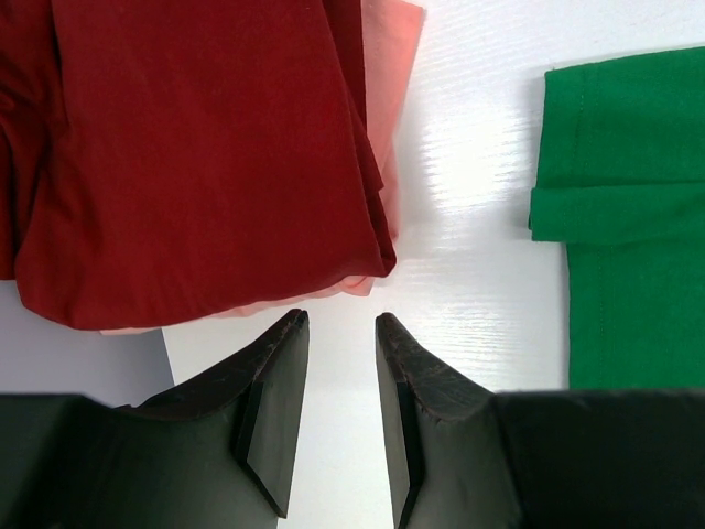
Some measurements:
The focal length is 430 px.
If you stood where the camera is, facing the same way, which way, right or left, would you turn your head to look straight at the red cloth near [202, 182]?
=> Left
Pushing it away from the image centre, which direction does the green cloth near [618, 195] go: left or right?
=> Right
